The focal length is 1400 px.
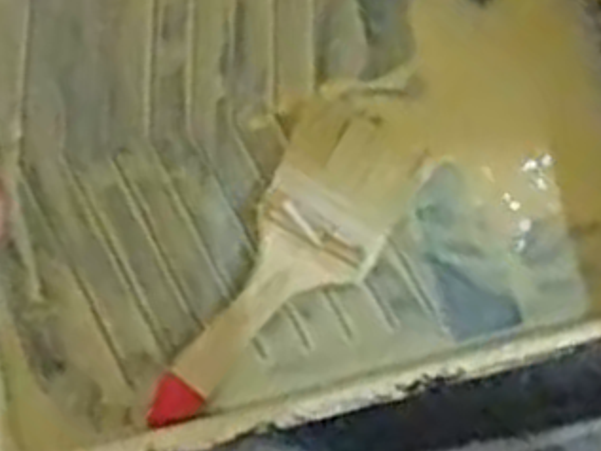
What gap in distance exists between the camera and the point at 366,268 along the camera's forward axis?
629 millimetres

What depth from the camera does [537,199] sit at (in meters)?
0.672

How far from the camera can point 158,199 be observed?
633 mm

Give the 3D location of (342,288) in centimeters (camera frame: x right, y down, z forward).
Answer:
(1.8, 2.8, 62.6)

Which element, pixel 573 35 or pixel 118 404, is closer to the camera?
pixel 118 404

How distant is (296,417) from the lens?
587 millimetres

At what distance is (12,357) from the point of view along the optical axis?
1.995 feet

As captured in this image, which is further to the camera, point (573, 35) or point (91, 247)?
point (573, 35)

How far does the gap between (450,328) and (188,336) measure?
120 mm

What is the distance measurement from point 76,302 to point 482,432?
0.203m

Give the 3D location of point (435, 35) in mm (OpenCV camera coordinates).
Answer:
(68, -97, 707)

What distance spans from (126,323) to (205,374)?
0.043 m

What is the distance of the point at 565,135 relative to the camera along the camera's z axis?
0.693 meters

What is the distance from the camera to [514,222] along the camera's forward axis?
0.668m

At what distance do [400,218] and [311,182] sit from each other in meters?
0.045

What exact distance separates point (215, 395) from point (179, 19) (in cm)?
17.8

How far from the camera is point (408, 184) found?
641mm

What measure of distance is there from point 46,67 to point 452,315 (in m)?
0.219

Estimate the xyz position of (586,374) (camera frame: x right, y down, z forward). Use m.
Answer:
(0.133, 0.069, 0.663)

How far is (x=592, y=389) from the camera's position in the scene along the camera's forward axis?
662 millimetres
